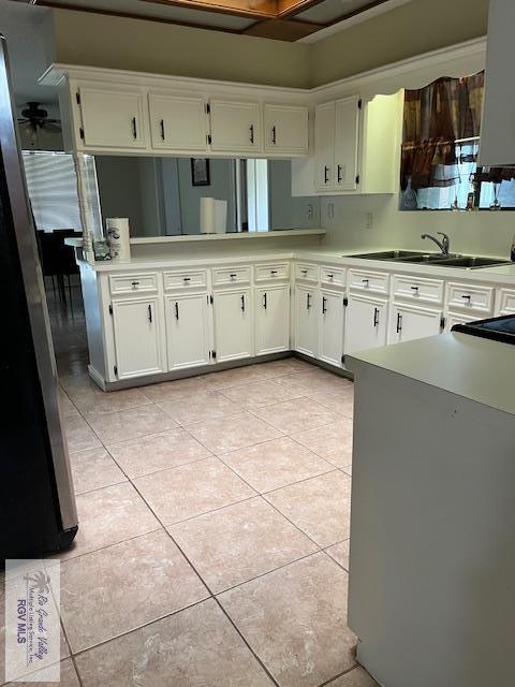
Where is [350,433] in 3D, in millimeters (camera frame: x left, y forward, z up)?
(-533, 2992, -514)

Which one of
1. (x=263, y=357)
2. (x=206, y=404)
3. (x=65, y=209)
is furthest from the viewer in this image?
(x=65, y=209)

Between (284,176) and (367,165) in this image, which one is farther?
(284,176)

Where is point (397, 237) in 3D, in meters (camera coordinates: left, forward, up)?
(-1.07, 3.97, 0.81)

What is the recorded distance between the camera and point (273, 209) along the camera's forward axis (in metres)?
4.71

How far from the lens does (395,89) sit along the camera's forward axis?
354cm

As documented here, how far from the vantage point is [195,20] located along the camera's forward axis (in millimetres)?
3748

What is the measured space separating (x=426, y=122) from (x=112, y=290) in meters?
2.46

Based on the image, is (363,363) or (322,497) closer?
(363,363)

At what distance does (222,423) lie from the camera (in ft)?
10.4

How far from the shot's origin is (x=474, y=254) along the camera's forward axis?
11.2 ft

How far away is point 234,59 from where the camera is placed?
4.10 m

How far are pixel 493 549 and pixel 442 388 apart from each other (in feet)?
1.12

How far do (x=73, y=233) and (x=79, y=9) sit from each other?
4.09 metres

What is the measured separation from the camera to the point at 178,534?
2121 millimetres

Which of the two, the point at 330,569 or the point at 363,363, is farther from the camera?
the point at 330,569

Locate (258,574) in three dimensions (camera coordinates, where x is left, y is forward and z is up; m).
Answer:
(0.00, 1.88, -0.83)

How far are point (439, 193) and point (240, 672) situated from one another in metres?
3.18

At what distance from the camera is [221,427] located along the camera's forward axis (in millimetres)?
3111

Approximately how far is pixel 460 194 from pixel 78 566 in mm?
3120

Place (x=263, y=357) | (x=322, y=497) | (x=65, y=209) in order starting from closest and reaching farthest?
(x=322, y=497)
(x=263, y=357)
(x=65, y=209)

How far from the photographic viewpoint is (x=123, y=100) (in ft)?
11.8

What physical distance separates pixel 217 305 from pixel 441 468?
2927mm
